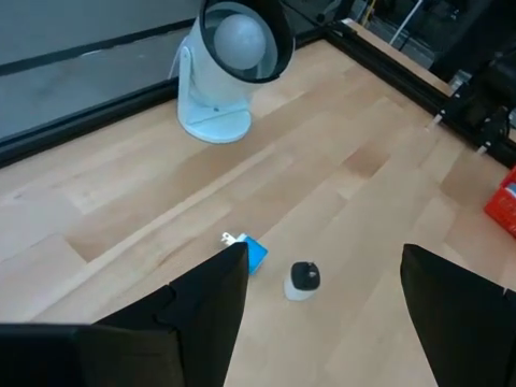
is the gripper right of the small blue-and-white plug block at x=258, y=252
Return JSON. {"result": true}
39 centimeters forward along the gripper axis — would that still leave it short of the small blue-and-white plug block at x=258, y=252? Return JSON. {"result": false}
